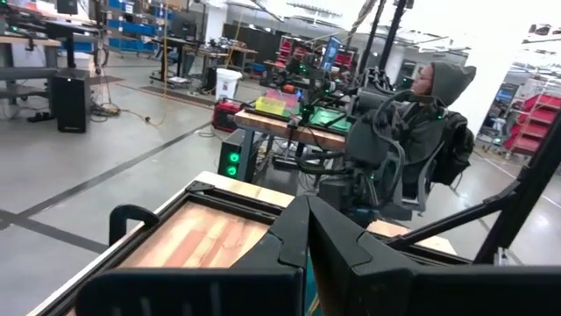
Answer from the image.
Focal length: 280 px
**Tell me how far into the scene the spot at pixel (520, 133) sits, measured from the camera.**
That's 4.948 meters.

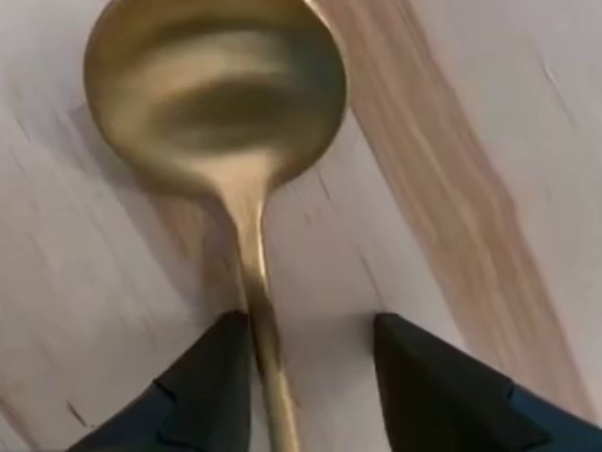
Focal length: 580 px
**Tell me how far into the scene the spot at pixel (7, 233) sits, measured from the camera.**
That's 0.093 meters.

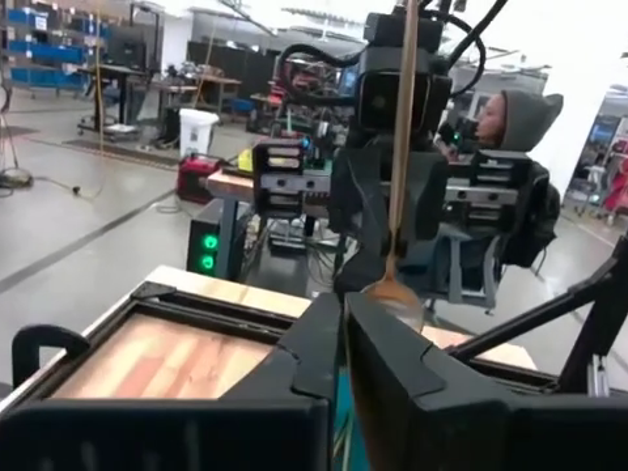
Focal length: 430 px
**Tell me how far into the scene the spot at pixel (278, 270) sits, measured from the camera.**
That's 2.724 meters.

